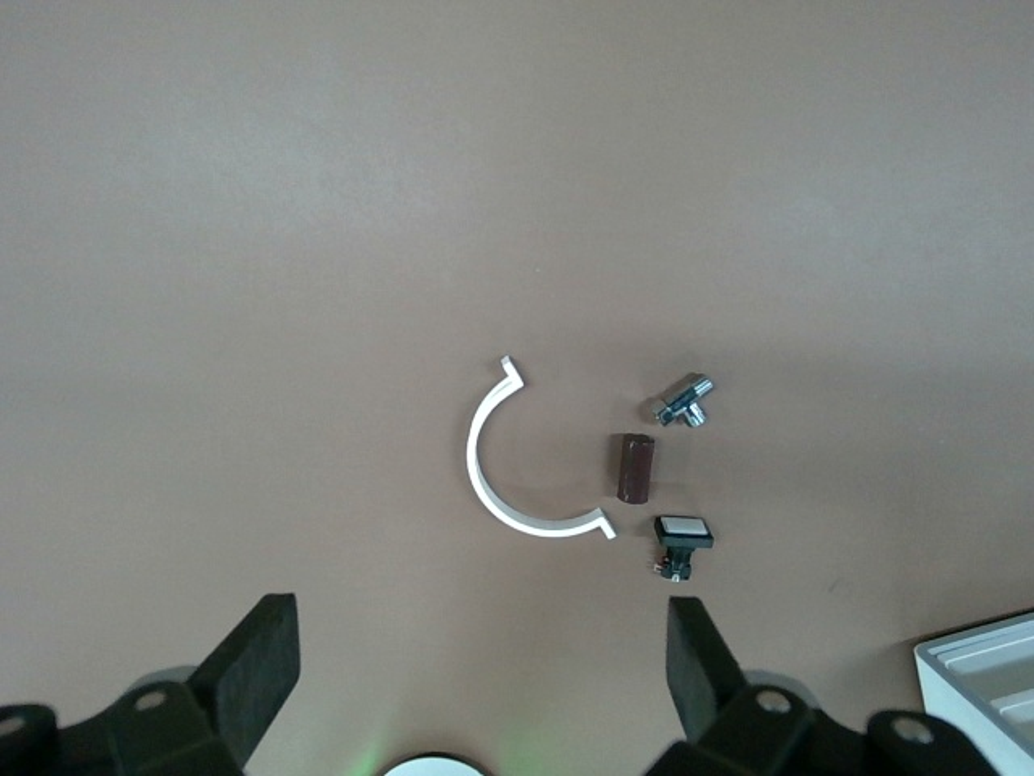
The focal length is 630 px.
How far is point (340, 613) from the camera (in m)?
0.636
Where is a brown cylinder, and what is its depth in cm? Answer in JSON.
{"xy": [637, 445], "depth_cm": 57.7}
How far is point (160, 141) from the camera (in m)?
0.532
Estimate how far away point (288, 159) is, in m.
0.537
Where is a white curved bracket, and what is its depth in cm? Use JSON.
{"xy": [511, 383], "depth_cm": 56.5}
